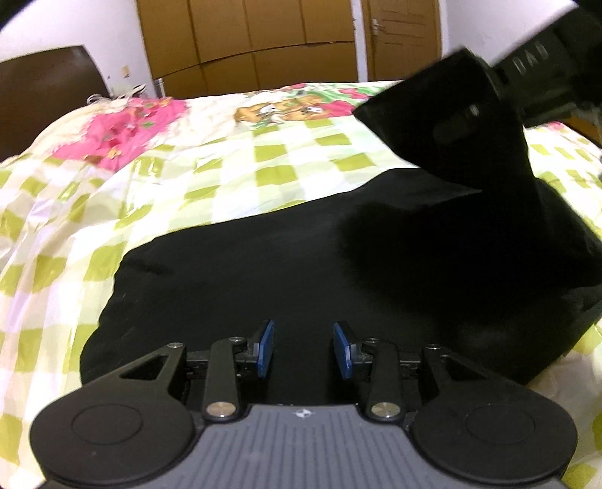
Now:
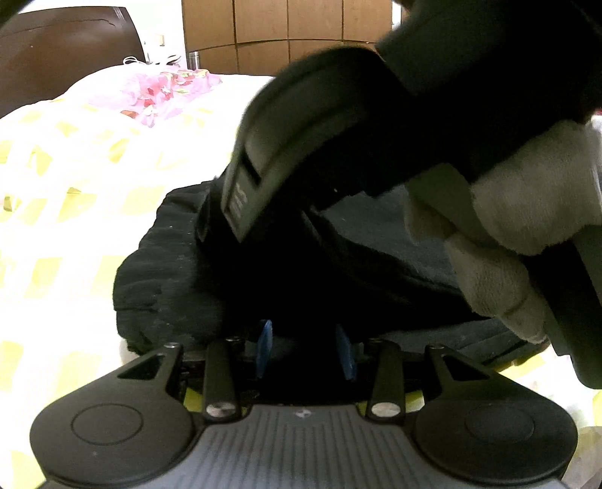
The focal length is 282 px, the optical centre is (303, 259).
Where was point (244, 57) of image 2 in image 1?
[210, 77]
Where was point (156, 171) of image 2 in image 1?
[118, 225]
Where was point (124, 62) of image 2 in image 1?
[88, 102]
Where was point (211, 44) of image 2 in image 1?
[175, 68]
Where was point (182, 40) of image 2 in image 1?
[147, 68]
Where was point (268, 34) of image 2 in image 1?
[231, 49]
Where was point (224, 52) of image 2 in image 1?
[188, 75]
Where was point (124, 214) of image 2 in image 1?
[90, 280]
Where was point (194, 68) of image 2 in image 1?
[160, 96]
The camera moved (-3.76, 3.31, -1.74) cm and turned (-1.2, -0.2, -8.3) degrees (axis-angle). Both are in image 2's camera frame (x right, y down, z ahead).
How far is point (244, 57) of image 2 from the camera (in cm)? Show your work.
Match in image 1: (210, 77)
Lens distortion: too large to triangulate
Depth by eye ≈ 182.3 cm
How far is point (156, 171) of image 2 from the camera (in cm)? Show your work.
Match in image 1: (118, 225)
Lens distortion: too large to triangulate
Depth by eye ≈ 33.7 cm
